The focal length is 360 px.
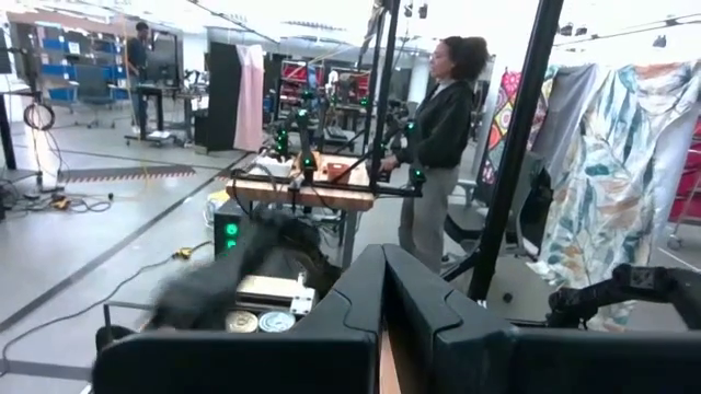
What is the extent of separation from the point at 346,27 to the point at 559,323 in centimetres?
525.8

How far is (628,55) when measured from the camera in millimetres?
2554

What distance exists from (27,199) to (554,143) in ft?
16.364

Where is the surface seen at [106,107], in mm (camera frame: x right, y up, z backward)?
(-3913, 1473, -5587)

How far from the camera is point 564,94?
3187 millimetres

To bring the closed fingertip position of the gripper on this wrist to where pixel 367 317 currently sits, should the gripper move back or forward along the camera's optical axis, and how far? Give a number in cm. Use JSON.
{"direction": "back", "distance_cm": 4.7}

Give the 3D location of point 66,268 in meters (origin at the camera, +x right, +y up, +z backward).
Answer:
(-1.978, -0.473, -2.421)

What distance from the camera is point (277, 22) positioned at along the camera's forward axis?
5091 millimetres

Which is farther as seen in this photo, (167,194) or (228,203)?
(167,194)

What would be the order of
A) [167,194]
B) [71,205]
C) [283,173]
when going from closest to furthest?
[283,173]
[71,205]
[167,194]

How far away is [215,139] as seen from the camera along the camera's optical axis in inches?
201.95

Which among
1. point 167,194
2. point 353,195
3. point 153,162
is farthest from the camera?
point 153,162

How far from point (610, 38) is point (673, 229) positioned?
219.8 centimetres

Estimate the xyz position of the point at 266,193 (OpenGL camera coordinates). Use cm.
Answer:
(-46.1, 3.8, -190.3)

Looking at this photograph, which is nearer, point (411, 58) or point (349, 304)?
point (349, 304)

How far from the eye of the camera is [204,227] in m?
3.277

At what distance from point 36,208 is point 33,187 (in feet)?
1.582

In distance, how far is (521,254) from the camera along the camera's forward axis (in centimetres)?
292.3

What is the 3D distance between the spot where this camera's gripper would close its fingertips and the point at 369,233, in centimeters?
330.9

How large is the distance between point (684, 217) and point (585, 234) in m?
1.791

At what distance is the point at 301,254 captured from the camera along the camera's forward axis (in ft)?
1.872

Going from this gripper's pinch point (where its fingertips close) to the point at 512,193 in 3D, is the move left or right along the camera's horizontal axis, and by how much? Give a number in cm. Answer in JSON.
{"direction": "right", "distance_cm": 32.8}

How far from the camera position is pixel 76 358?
174.9 centimetres

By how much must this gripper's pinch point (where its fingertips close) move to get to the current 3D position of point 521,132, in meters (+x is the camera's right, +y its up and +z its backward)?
(0.332, 0.155, -0.605)

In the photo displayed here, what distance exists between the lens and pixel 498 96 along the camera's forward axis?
4321 mm

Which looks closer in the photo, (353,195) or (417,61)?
(353,195)

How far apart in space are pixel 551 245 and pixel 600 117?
112.2 cm
